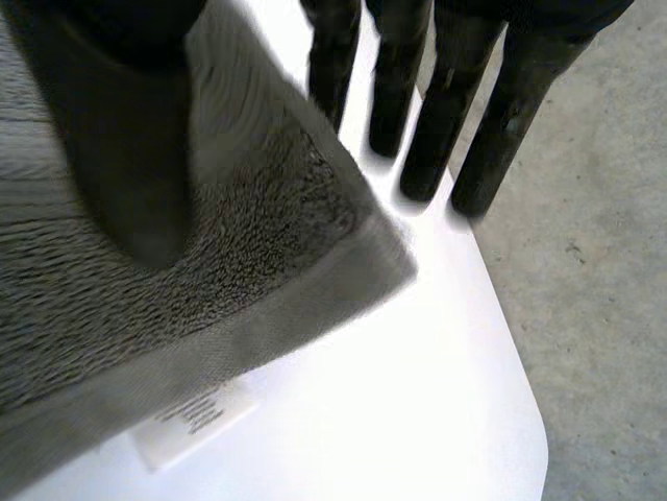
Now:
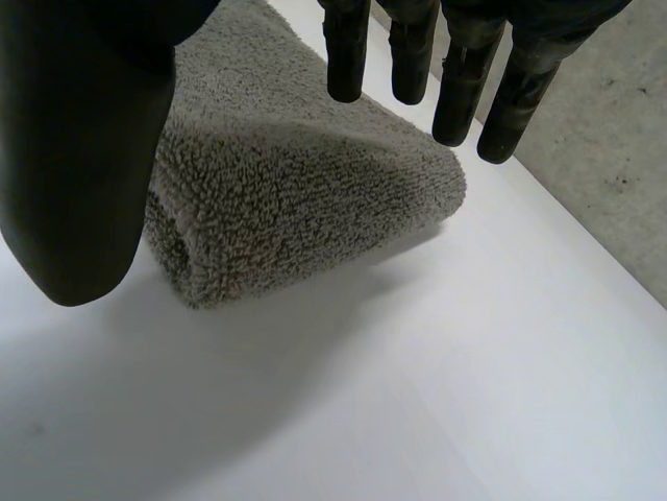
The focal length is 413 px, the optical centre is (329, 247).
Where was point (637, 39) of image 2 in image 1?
out of view
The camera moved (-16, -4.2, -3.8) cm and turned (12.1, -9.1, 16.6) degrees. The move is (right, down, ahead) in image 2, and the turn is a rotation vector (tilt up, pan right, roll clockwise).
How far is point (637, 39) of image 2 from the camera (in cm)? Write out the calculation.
Same point in image 1: out of view, so can't triangulate
Depth ~ 52.5 cm
